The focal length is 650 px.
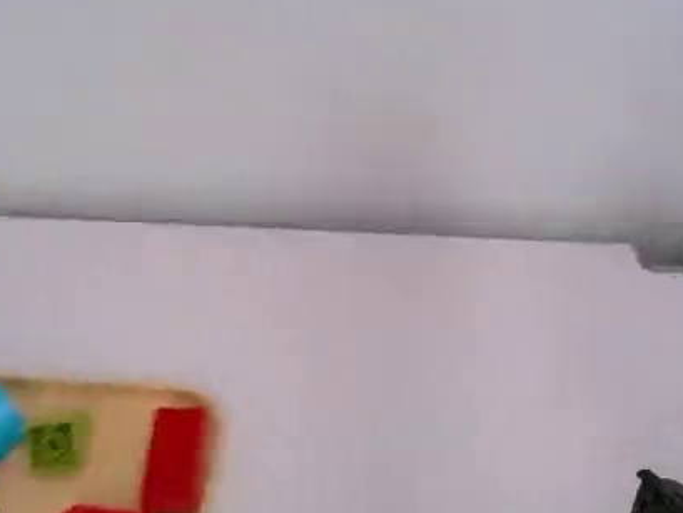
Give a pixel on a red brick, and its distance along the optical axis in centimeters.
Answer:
[174, 460], 39.0 centimeters

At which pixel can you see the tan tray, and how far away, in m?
[84, 390], 0.445 m

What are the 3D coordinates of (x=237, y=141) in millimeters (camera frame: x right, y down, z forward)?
(-86, -95, 541)

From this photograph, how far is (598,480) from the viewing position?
414 mm

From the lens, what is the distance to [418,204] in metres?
0.578

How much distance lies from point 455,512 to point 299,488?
0.097 meters

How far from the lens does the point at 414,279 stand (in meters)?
0.534

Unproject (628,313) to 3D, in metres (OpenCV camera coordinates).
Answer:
(0.223, 0.044, 0.512)

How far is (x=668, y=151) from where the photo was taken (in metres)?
0.529

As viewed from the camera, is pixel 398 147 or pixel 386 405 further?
pixel 398 147

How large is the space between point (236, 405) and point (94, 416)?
97 mm

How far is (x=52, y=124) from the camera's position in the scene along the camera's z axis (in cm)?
53.7

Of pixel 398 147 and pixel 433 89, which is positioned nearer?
pixel 433 89

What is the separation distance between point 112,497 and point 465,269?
317 mm

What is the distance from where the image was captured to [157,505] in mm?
375

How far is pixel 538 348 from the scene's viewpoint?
19.15 inches

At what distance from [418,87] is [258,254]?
0.613 ft

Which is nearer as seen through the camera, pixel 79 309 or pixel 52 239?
pixel 79 309

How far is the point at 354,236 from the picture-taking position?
22.42 inches
